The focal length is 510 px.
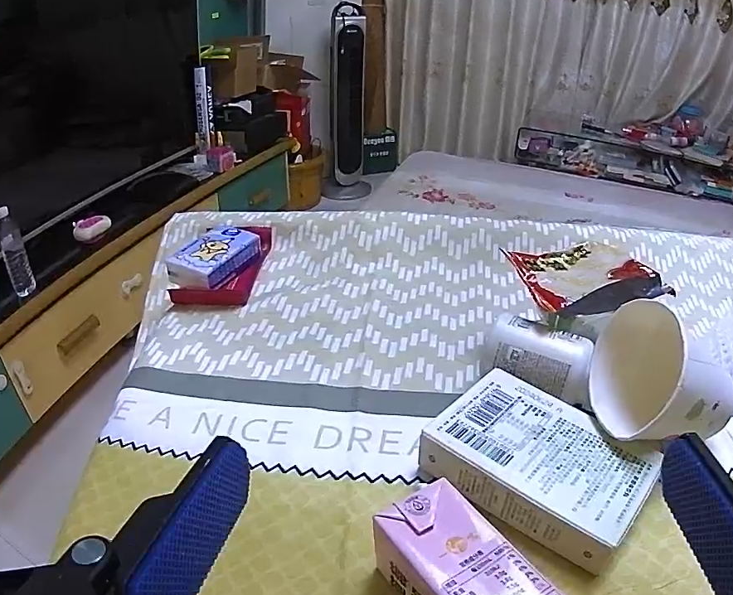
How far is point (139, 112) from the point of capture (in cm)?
162.8

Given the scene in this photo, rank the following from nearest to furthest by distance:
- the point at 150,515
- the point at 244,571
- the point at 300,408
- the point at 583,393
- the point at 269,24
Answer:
1. the point at 150,515
2. the point at 244,571
3. the point at 583,393
4. the point at 300,408
5. the point at 269,24

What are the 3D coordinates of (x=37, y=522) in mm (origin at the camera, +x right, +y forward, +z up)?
(-834, 975, -533)

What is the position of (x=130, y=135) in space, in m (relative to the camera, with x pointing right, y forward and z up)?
(-0.853, 1.614, 0.563)

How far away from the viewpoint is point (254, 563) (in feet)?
0.738

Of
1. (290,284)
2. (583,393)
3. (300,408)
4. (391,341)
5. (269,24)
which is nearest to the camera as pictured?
(583,393)

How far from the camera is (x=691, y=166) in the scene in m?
2.184

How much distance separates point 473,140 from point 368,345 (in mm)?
2703

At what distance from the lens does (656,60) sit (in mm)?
2258

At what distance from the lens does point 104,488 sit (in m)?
0.259

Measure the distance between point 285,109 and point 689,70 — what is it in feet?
7.080

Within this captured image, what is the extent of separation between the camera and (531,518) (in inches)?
8.74

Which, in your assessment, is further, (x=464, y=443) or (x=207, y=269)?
(x=207, y=269)

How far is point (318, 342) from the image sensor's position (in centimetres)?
37.3

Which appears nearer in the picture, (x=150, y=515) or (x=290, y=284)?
(x=150, y=515)

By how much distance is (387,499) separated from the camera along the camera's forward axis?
25.7 centimetres

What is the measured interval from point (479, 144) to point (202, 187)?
69.25 inches

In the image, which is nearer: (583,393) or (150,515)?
(150,515)

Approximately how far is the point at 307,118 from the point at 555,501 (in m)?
2.396

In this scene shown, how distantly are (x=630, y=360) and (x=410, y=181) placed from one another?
6.602 ft

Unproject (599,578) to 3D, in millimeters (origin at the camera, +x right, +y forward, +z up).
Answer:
(108, 203, -139)

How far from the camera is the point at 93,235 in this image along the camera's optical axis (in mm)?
1325

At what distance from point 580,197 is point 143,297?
1.786 metres
